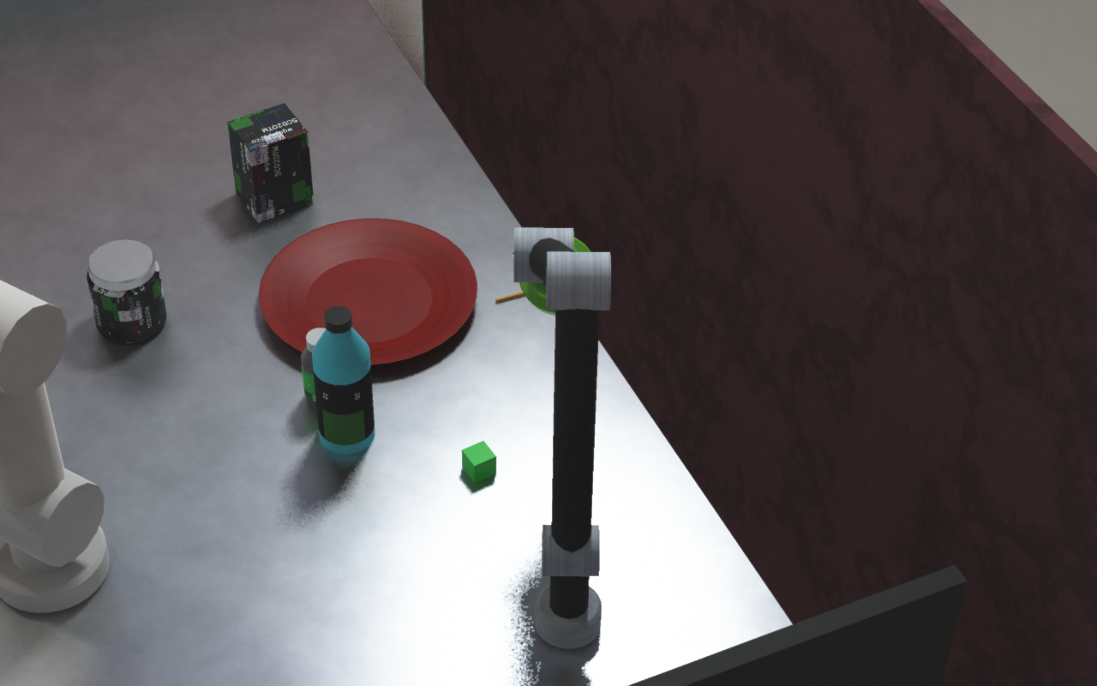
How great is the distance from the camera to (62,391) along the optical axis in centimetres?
235.5

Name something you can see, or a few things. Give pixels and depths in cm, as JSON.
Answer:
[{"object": "bottle", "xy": [343, 385], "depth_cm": 221.4}, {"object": "box", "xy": [271, 162], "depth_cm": 252.7}]

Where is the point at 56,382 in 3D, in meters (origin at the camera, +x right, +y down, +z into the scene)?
(-0.575, 0.047, 2.365)

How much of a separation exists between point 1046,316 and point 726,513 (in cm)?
98.3

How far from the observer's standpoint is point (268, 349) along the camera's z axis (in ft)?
7.911

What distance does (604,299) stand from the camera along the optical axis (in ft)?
5.952

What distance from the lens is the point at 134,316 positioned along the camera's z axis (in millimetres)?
2382

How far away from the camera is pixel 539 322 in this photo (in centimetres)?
245.2

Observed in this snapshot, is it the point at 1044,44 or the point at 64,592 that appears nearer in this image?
the point at 64,592

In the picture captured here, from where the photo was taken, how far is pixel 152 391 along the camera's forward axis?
92.82 inches

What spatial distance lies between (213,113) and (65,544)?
848 mm

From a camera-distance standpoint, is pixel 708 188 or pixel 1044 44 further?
pixel 1044 44

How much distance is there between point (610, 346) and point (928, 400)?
3.135 feet

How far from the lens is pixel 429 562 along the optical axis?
7.140 feet

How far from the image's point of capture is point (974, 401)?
2.141 m

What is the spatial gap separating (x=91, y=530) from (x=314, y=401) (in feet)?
1.085

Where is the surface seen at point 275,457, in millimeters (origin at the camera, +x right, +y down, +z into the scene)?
(-309, 129, 2285)

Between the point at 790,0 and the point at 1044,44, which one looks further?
the point at 1044,44
